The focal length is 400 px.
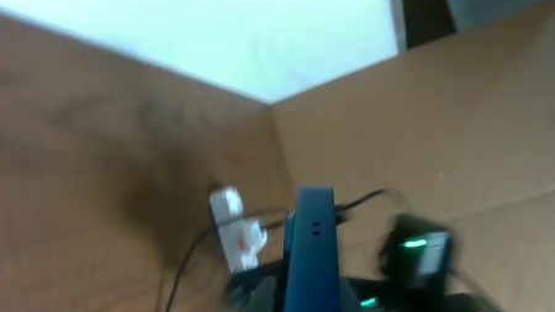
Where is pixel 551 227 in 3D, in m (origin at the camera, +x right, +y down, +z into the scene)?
(0.589, 0.154, 0.810)

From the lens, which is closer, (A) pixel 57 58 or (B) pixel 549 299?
(A) pixel 57 58

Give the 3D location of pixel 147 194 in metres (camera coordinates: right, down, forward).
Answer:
(-0.161, 0.048, 0.514)

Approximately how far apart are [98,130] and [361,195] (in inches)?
25.96

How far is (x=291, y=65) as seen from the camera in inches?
31.86

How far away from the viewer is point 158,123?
1.915ft

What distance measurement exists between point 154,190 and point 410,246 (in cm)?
32.7

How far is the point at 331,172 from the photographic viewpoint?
39.46 inches

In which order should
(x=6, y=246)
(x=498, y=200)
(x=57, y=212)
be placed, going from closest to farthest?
(x=6, y=246) < (x=57, y=212) < (x=498, y=200)

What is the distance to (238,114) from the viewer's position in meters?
0.865

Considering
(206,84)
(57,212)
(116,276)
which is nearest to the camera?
(57,212)

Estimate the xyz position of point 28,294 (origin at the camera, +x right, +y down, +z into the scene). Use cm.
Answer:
(-20.1, 11.2, 33.9)

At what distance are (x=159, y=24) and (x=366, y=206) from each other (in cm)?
64.8

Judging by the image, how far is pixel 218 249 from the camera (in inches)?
24.68

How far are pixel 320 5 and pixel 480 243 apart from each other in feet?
2.100

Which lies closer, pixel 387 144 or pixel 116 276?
pixel 116 276

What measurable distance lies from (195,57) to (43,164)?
30.9 centimetres

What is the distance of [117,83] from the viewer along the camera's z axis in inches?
20.80

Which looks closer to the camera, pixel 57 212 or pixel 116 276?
pixel 57 212

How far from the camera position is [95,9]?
0.442 meters

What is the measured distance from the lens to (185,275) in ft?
1.752

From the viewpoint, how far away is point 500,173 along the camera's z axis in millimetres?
851

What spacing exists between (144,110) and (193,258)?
21.3 centimetres
